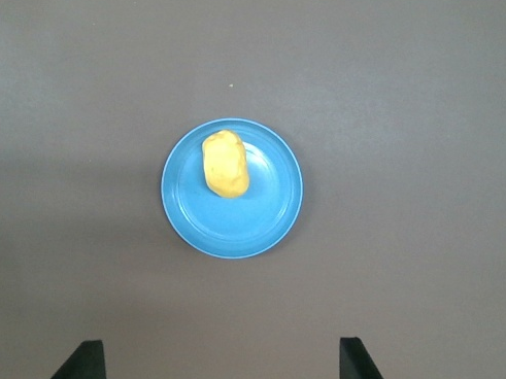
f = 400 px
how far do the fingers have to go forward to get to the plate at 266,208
40.8 cm

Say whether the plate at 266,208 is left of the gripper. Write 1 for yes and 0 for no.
0

